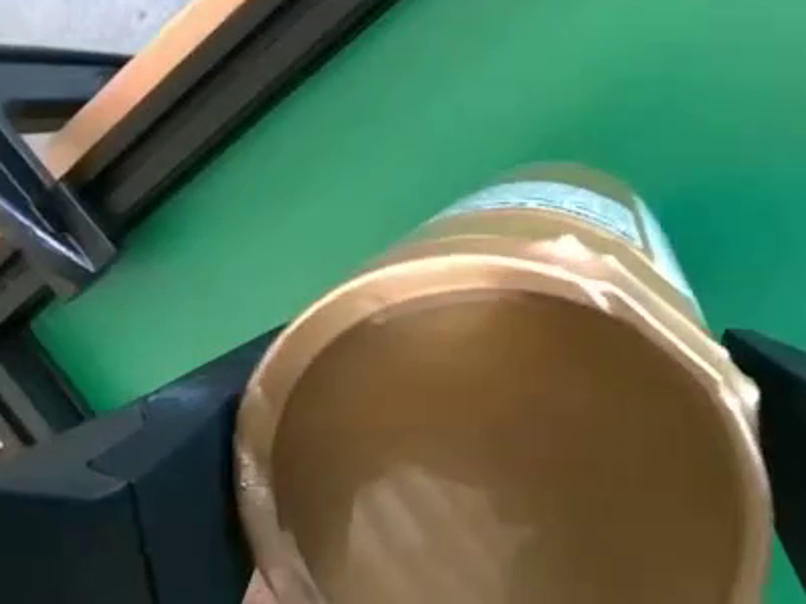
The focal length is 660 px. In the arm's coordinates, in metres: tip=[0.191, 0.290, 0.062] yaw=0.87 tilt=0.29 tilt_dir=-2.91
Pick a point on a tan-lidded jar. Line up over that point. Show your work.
Tan-lidded jar: pixel (499, 423)
Going straight down, the gripper lands at: (517, 361)
Gap right in the picture ≈ 0.002 m
Gap up in the picture ≈ 0.002 m
Picture right, in the arm's axes = (cos(yaw), sin(yaw)) = (cos(0.87), sin(0.87)) = (0.645, 0.764)
Picture up, in the arm's axes = (-sin(yaw), cos(yaw)) = (-0.764, 0.645)
Move = gap right × picture right + gap up × picture up = 0.002 × (0.645, 0.764) + 0.002 × (-0.764, 0.645) = (0.000, 0.003) m
New position = tip + move = (0.191, 0.290) + (0.000, 0.003) = (0.191, 0.293) m
Distance to move = √(0.000² + 0.003²) = 0.003 m
Lined up before moving (within 0.02 m)? 0.003 < 0.02, so yes
